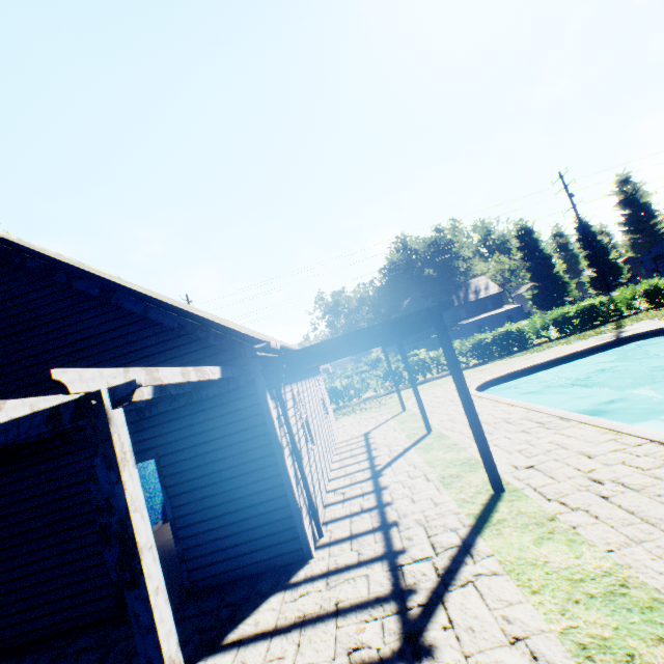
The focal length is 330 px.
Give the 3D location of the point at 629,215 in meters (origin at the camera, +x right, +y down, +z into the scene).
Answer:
(66.42, -26.08, 74.19)

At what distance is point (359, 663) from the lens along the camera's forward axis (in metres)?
3.10

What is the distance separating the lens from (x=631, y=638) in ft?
8.45

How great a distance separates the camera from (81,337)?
572cm

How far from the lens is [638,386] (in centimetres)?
1545

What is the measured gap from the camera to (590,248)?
2531 centimetres

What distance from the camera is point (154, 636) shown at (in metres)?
2.14

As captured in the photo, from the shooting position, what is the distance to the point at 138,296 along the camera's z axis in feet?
17.1

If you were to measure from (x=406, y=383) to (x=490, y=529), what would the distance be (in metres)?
19.5

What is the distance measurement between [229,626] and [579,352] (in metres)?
17.7

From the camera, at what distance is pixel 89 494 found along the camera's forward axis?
17.9 ft

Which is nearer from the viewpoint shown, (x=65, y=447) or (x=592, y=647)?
(x=592, y=647)

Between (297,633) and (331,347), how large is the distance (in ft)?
12.3

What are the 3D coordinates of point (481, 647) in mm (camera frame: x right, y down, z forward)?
(1298, 2736, 2875)

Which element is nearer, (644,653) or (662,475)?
(644,653)

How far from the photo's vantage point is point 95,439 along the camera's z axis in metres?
2.29

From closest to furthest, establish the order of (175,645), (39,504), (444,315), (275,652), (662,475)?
(175,645) < (275,652) < (662,475) < (39,504) < (444,315)

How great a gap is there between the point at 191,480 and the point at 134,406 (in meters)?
1.51

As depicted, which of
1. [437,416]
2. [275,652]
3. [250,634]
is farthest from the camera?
[437,416]

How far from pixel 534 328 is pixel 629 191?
8151 centimetres

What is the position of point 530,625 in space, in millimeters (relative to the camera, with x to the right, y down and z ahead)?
(1759, 2595, 2939)

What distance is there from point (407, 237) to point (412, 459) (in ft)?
245

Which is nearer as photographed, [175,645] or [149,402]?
[175,645]
